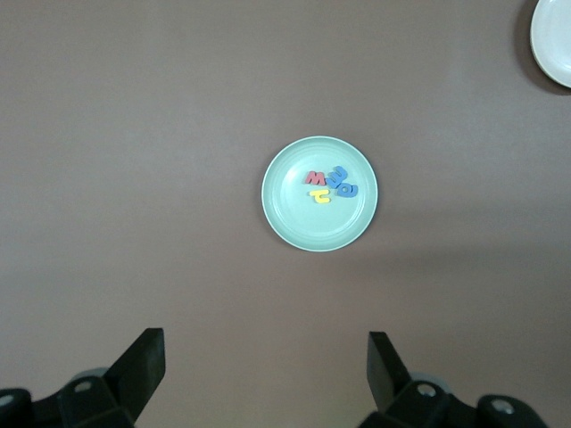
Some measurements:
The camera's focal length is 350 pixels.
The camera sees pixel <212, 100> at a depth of 61.0 centimeters.
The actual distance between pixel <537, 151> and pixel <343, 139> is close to 33.7 centimeters.
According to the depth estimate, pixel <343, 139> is 60.8 centimeters from the camera.
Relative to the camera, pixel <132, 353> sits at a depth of 12.7 centimeters.
